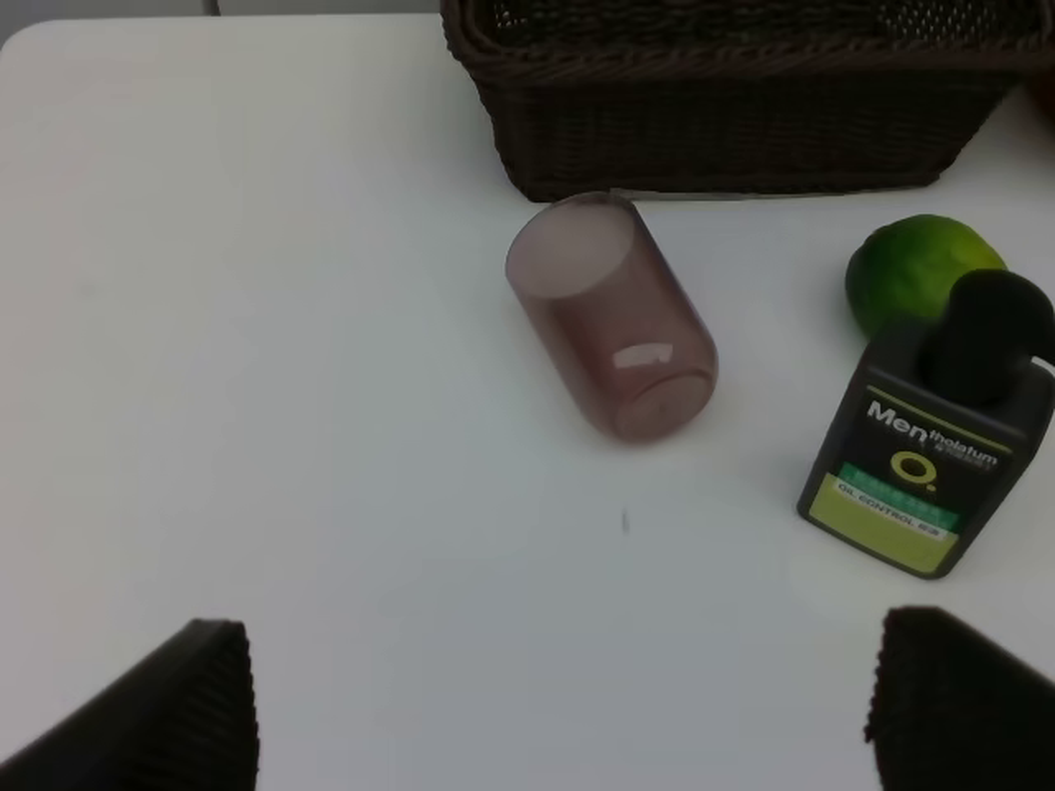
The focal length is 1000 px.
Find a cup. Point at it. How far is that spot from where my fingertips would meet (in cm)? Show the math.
Where the fingertips would meet: pixel (563, 646), depth ≈ 12.4 cm
Cup: pixel (614, 315), depth ≈ 40.9 cm
Ahead = object depth − fingertip depth = 40.9 − 12.4 = 28.5 cm
Right of the fingertips ≈ 2.9 cm
Down from the fingertips ≈ -6.6 cm
Total distance = √(ahead² + right² + down²) = √(28.5² + 2.9² + (-6.6)²) = 29.4 cm
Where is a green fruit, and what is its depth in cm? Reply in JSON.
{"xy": [922, 272], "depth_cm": 43.9}
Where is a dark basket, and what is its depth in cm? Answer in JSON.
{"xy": [727, 101], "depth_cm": 47.0}
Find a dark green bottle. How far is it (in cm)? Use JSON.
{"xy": [938, 445], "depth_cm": 33.9}
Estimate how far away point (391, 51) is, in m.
0.606
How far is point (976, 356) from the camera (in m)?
0.316
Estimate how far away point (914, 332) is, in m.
0.348
